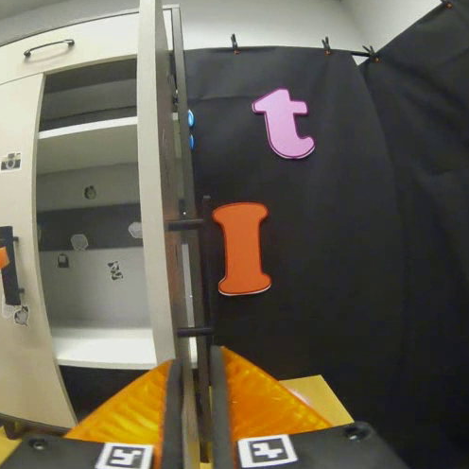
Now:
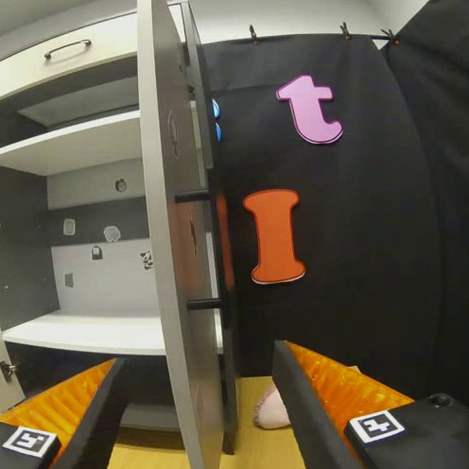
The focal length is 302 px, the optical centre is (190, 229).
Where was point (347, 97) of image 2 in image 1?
[322, 113]
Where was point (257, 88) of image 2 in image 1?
[232, 99]
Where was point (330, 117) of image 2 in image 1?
[303, 132]
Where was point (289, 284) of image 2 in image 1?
[255, 296]
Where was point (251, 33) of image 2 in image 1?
[232, 42]
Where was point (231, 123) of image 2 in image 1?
[204, 133]
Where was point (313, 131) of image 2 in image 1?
[285, 146]
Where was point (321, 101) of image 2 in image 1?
[295, 116]
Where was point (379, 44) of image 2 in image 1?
[358, 61]
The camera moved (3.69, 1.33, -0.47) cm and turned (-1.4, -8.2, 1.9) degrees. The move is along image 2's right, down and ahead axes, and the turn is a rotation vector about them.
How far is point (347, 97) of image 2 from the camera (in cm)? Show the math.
Same point in image 1: (322, 113)
Lens distortion: too large to triangulate
Depth ≈ 92.7 cm
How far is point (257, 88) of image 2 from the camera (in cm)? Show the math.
Same point in image 1: (232, 99)
Lens distortion: too large to triangulate
Depth ≈ 100.5 cm
